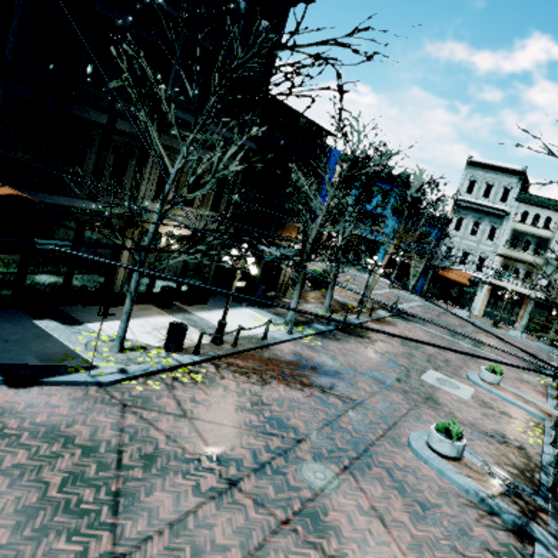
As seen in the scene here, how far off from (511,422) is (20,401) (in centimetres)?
1675

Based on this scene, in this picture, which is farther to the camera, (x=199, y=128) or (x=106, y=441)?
(x=199, y=128)

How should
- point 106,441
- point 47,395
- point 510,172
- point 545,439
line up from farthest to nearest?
point 510,172, point 545,439, point 47,395, point 106,441

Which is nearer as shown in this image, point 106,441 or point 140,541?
point 140,541

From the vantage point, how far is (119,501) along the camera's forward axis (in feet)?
27.1

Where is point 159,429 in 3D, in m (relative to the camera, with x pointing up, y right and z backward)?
(-3.41, -2.69, -10.67)

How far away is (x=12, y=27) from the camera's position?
11.4 m

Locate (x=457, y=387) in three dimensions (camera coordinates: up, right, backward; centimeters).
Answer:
(-472, 787, -2021)

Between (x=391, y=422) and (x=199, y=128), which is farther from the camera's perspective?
(x=391, y=422)

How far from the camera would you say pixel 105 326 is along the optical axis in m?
15.1

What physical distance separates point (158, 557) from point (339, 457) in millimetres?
5563

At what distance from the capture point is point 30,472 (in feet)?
27.3

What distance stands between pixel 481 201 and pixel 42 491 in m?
44.0

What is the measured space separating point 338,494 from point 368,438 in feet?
10.4

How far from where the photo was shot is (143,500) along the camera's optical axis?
8.46 metres

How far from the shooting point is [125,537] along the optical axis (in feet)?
24.9

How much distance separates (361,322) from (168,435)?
17504mm

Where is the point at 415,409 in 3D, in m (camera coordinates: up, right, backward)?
(-4.59, 4.84, -16.27)

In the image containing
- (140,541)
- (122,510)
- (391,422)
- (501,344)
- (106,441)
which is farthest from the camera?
(501,344)

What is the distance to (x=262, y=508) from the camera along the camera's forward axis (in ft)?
29.9

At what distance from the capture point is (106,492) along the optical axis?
8.37m

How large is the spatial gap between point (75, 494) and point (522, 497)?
10.9 metres

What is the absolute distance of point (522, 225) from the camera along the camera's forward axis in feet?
136
